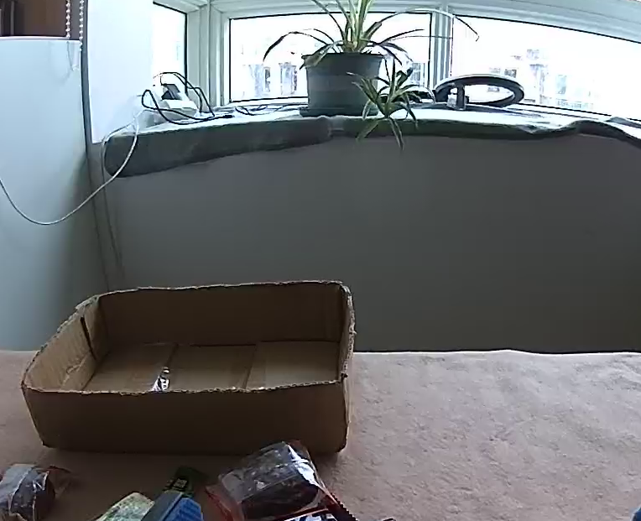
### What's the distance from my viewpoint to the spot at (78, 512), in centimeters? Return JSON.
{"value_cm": 30.0}

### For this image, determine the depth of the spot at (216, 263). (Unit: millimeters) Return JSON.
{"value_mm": 943}

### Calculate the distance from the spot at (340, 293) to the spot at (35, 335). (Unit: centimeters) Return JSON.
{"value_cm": 55.1}

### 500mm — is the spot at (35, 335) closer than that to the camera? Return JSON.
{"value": false}

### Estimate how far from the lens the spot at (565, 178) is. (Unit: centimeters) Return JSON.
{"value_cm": 82.6}

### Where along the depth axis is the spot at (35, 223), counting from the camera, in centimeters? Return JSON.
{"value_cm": 71.2}

